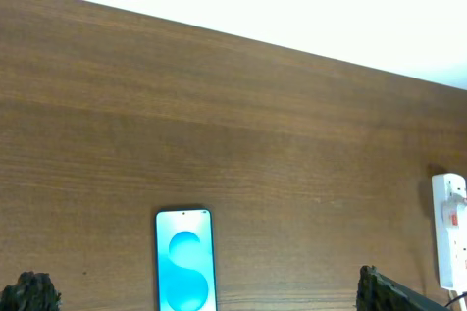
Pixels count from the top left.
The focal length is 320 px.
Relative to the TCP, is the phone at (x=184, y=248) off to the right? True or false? false
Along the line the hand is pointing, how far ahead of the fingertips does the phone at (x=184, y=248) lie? about 0.255 m
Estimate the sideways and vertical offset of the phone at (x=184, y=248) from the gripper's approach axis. 0.030 m left, 0.189 m down
